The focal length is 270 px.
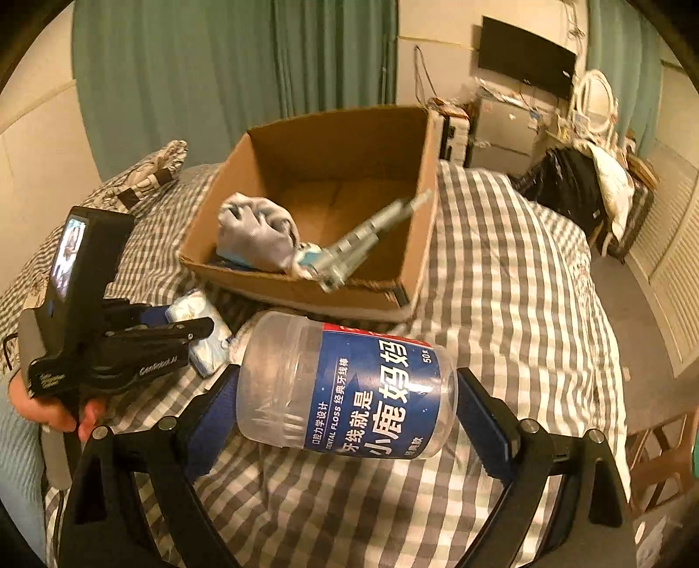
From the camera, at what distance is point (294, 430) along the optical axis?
92 millimetres

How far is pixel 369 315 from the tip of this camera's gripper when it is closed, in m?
0.09

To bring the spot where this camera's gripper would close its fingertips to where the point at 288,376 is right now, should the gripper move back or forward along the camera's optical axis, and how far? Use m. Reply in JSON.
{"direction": "back", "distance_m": 0.034}

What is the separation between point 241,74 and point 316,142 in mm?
1605

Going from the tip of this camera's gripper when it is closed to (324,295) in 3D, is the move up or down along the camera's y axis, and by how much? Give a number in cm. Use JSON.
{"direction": "up", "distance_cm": 3.4}

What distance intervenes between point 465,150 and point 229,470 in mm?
1776

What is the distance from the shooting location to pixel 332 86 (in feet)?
5.18

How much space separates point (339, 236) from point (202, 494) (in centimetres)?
28.3

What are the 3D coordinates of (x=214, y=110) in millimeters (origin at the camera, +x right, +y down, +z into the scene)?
(-719, -971, 1057)

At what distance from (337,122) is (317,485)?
31.3cm

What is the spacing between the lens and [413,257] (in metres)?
0.17

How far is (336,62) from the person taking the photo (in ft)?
4.68

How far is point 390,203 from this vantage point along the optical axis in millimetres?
291

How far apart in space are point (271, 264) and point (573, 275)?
47.0 centimetres

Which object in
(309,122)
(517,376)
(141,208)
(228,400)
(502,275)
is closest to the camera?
(228,400)

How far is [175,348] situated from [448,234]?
0.26m

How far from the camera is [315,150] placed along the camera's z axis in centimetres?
28.6

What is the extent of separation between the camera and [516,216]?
9.21 inches

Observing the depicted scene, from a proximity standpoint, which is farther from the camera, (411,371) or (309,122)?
(309,122)

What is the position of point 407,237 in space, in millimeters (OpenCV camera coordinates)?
(35, -34, 159)

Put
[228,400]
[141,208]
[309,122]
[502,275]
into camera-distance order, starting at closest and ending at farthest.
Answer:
1. [228,400]
2. [502,275]
3. [309,122]
4. [141,208]

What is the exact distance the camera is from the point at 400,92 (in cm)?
150.2

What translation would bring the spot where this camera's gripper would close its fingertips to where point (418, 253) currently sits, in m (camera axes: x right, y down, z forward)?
(0.047, -0.064, 0.054)

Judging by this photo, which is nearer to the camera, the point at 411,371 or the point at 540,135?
the point at 411,371

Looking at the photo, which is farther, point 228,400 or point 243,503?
point 243,503

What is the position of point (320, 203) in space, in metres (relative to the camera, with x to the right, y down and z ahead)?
(-0.036, -0.111, 0.323)

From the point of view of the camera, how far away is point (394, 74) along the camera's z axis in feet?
4.64
